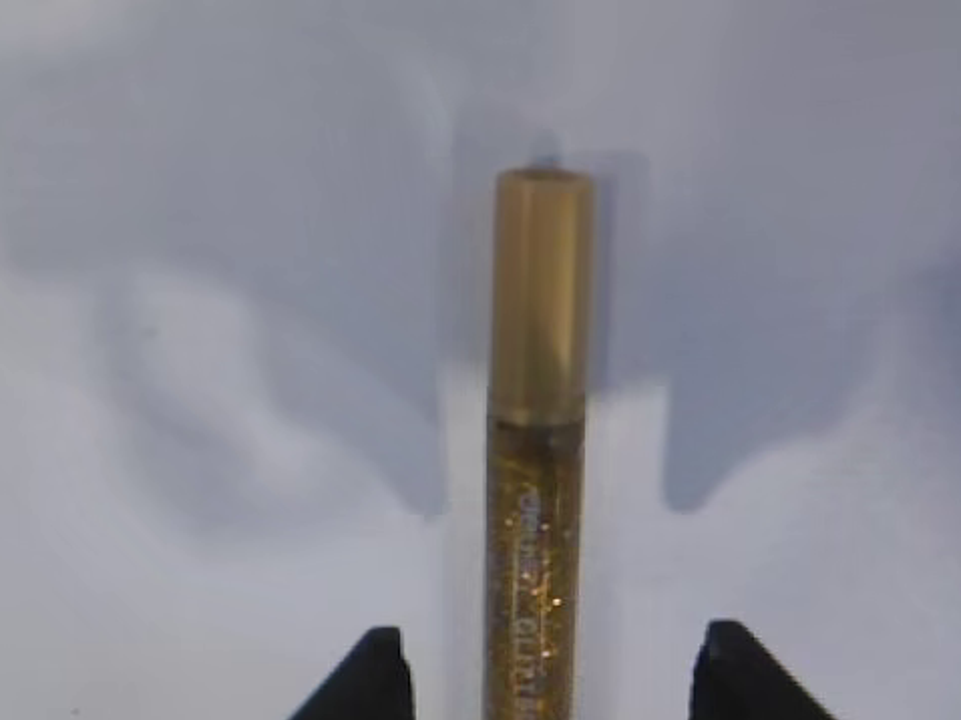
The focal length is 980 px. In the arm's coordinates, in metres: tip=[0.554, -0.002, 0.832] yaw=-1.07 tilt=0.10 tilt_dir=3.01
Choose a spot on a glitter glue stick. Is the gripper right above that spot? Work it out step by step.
Glitter glue stick: pixel (535, 546)
Where the gripper would land: (554, 540)
Error right in the image ≈ -0.003 m
Error up in the image ≈ -0.001 m
Image right, in the arm's axes = (cos(yaw), sin(yaw)) = (cos(-1.07), sin(-1.07)) = (0.480, -0.877)
Image up, in the arm's axes = (-sin(yaw), cos(yaw)) = (0.877, 0.480)
Move = error right × image right + error up × image up = -0.003 × (0.480, -0.877) + (-0.001) × (0.877, 0.480) = (-0.002, 0.002) m
Target = tip + move = (0.554, -0.002) + (-0.002, 0.002) = (0.552, 0.000) m
Distance to move = √((-0.002)² + 0.002²) = 0.003 m
Lined up (within 0.02 m)? 0.003 < 0.02, so yes
